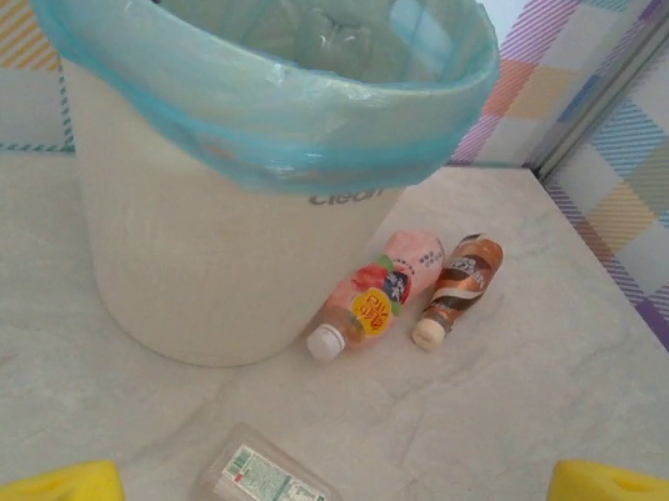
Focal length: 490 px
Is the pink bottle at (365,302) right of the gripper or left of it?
right
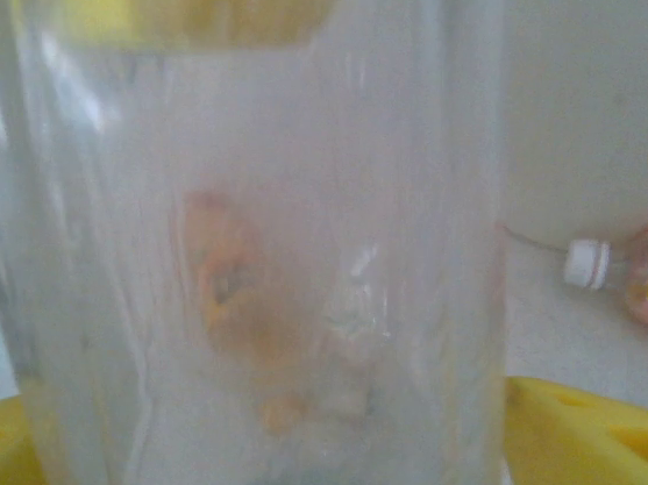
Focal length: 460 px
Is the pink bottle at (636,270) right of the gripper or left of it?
right
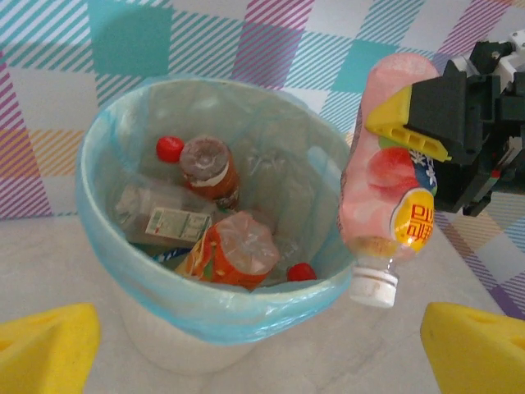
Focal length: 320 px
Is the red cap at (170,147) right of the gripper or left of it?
left
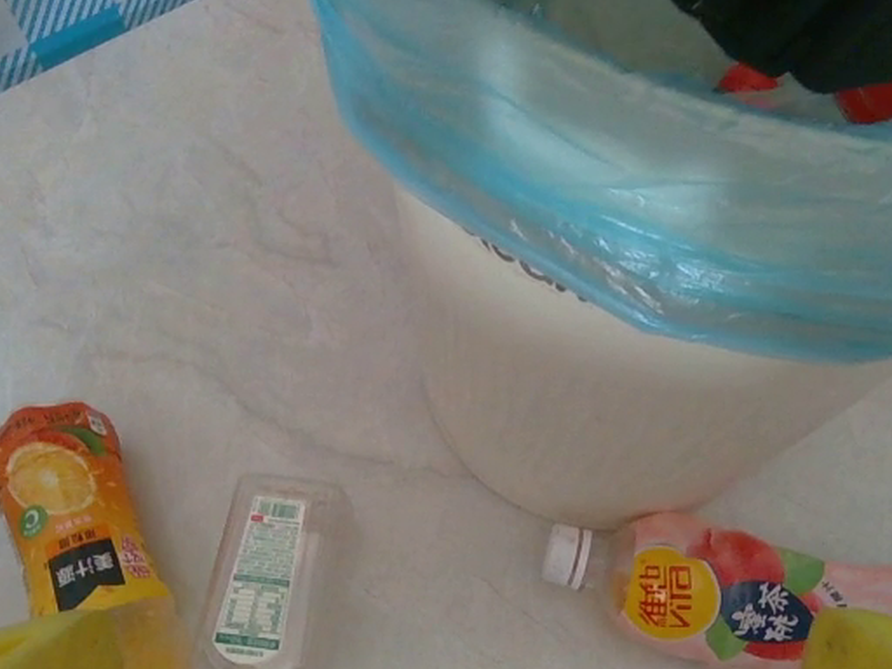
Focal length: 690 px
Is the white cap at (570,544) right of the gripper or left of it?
right
